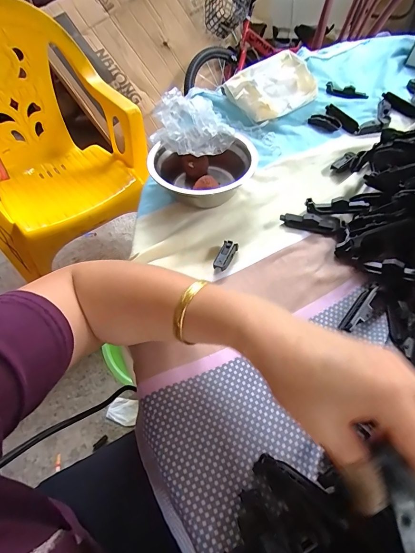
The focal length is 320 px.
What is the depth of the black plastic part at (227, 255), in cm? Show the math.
Endpoints: (230, 240), (215, 269)
True size ≈ 3.7 cm
Size in the image = √((230 − 215)² + (269 − 240)²) = 33 px
Distance from the camera = focal length × true size / size in the image = 320 × 3.7 / 33 = 35.9 cm
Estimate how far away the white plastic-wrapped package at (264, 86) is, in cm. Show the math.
Endpoints: (231, 101), (307, 66)
True size ≈ 13.9 cm
Size in the image = √((307 − 231)² + (101 − 66)²) = 84 px
Distance from the camera = focal length × true size / size in the image = 320 × 13.9 / 84 = 53.0 cm
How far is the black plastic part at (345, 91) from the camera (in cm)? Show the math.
Endpoints: (326, 88), (368, 95)
True size ≈ 7.6 cm
Size in the image = √((368 − 326)² + (95 − 88)²) = 43 px
Distance from the camera = focal length × true size / size in the image = 320 × 7.6 / 43 = 56.6 cm
